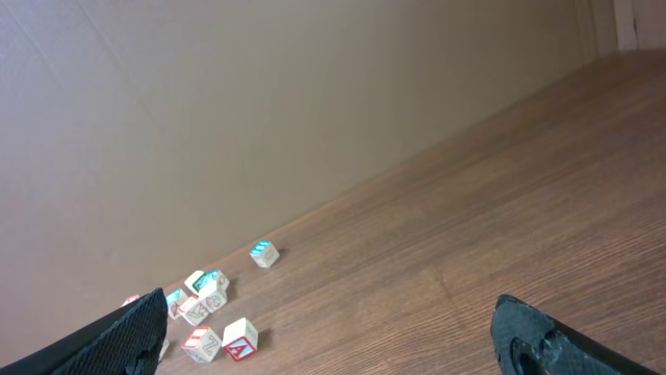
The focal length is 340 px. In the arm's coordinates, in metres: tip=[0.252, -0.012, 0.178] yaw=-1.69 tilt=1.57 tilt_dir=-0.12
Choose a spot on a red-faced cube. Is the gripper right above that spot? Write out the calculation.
Red-faced cube: pixel (241, 336)
Spot straight below the gripper: below the picture
Offset right in the picture ≈ -0.197 m
Offset up in the picture ≈ 0.202 m
Picture right, in the arm's axes = (cos(yaw), sin(yaw)) = (cos(-1.69), sin(-1.69)) = (-0.119, -0.993)
Picture up, in the arm's axes = (-sin(yaw), cos(yaw)) = (0.993, -0.119)
Move = offset right · picture right + offset up · picture up = -0.197 · (-0.119, -0.993) + 0.202 · (0.993, -0.119) = (0.224, 0.172) m
New position = tip + move = (0.252, -0.012) + (0.224, 0.172) = (0.476, 0.160) m
Distance to move = √(0.224² + 0.172²) = 0.282 m
Lined up (within 0.02 m)? 0.282 ≥ 0.02, so no
